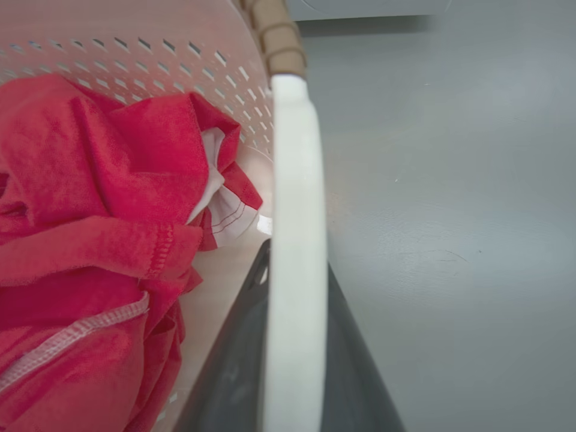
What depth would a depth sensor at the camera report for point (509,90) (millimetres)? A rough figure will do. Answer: ~329 mm.
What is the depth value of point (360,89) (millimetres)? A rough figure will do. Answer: ~357 mm.
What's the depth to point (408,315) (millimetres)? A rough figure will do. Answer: ~300 mm.
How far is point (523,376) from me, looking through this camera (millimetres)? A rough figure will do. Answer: ~263 mm.
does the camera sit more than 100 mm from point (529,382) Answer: Yes.
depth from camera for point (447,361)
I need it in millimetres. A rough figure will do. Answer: ~282 mm.
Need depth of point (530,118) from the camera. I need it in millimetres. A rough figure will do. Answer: ~318 mm.
